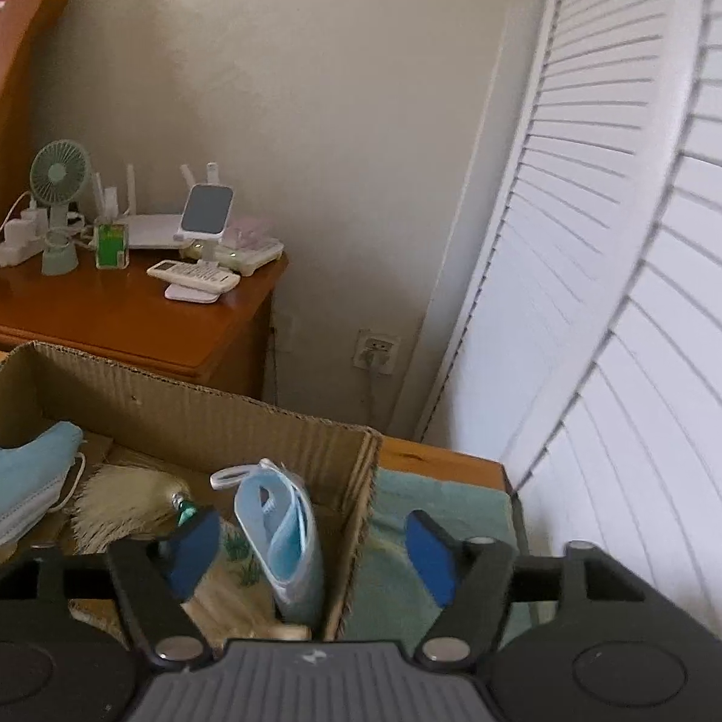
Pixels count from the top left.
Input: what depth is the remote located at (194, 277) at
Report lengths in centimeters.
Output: 57.5cm or so.
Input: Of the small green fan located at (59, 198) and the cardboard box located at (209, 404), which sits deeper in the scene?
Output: The small green fan, it's more distant.
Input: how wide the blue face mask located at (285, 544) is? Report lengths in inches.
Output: 1.2in, roughly.
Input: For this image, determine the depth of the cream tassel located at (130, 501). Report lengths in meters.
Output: Somewhere near 0.242m.
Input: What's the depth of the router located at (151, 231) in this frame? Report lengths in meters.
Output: I'd say 0.676m.
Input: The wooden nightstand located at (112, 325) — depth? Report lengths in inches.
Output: About 20.0in.
